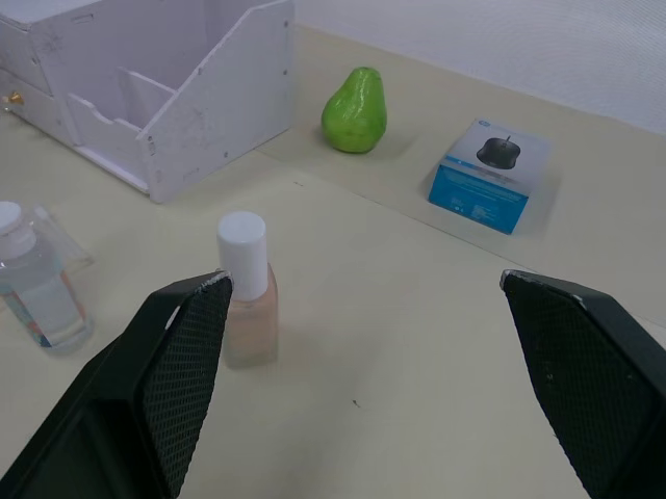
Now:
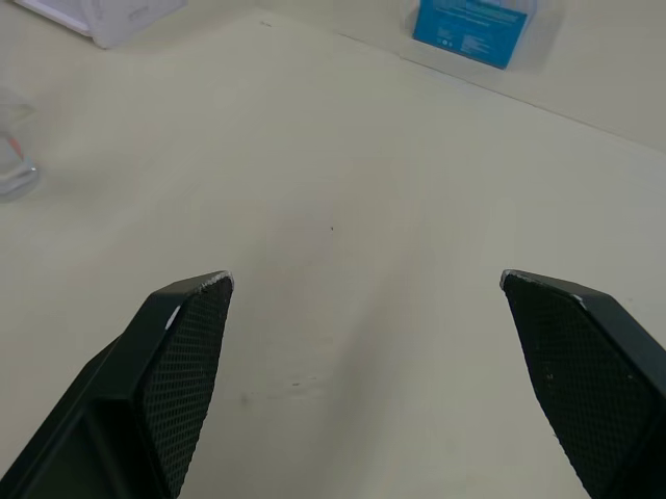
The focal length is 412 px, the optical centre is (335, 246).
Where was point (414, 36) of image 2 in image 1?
[429, 200]
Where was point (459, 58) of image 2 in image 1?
[469, 223]
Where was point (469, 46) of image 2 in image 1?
[478, 213]
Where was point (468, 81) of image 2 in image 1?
[478, 246]
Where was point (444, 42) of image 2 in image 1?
[457, 208]
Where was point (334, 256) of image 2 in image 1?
[357, 431]
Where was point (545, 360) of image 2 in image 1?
on the gripper
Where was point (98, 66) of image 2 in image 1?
[151, 219]
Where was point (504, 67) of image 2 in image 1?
[509, 233]
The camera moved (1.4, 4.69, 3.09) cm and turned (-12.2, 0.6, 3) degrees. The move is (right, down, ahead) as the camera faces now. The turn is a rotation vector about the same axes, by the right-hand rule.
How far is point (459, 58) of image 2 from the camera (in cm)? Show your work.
Match in image 1: (469, 223)
Lens distortion: small
Without the rotation = (469, 223) rotated by (12.2, -0.6, -3) degrees = (465, 126)
Shift in y = 126 - 58 = 68 px
Pixels from centre = 126 - 246 = -120 px
Depth = (focal length × move down - pixels from centre × move ahead) / shift = (412 × 4.69 - (-120) × 3.09) / 68 = (1932.28 - (-370.8)) / 68 = 2303.08 / 68 = 33.9 cm
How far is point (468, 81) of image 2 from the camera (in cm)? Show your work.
Match in image 1: (478, 246)
Lens distortion: small
Without the rotation = (478, 246) rotated by (12.2, -0.6, -3) degrees = (474, 149)
Shift in y = 149 - 81 = 68 px
Pixels from centre = 149 - 246 = -97 px
Depth = (focal length × move down - pixels from centre × move ahead) / shift = (412 × 4.69 - (-97) × 3.09) / 68 = (1932.28 - (-299.73)) / 68 = 2232.01 / 68 = 32.8 cm
